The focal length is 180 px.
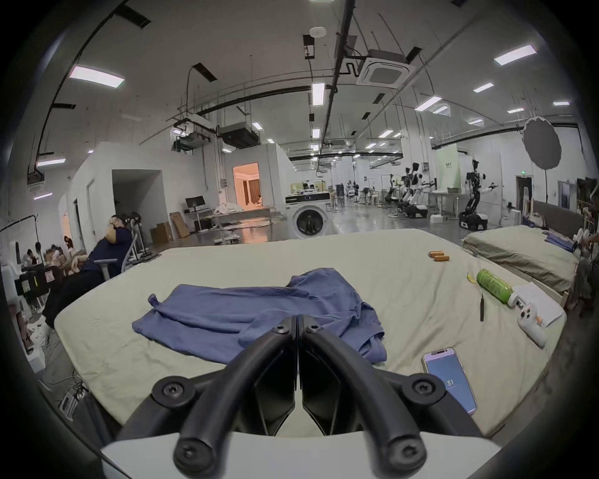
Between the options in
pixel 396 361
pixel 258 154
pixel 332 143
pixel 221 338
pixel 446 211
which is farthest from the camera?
pixel 332 143

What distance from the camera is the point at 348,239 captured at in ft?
3.33

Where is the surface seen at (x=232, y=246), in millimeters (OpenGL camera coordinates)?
(-457, -43, -1160)

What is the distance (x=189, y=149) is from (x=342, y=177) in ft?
22.52

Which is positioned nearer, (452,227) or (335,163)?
(452,227)

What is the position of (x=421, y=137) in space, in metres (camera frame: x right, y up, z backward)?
(4.856, 4.081, -5.206)

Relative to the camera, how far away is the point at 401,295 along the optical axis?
1.418 ft

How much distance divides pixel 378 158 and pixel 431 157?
2716 millimetres

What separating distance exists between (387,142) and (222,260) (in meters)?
9.48

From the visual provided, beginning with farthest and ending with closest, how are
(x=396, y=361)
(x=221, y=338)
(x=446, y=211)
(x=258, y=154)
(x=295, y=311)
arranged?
(x=258, y=154), (x=446, y=211), (x=295, y=311), (x=221, y=338), (x=396, y=361)

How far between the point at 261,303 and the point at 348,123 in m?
9.85

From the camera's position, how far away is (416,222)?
12.443ft

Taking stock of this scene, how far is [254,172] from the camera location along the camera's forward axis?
7096mm

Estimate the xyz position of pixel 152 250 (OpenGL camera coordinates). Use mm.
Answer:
(-4140, -308, -3850)

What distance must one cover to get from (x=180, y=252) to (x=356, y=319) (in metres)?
1.25

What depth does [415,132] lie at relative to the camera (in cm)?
521.6

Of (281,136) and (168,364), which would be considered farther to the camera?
(281,136)

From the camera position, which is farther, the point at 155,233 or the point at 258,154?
the point at 258,154

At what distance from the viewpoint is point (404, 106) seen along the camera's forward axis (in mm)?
4984

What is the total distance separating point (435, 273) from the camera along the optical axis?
1.627 feet

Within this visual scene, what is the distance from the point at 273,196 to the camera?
708.1 cm

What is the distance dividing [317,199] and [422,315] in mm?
1996

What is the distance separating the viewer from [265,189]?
23.070 ft
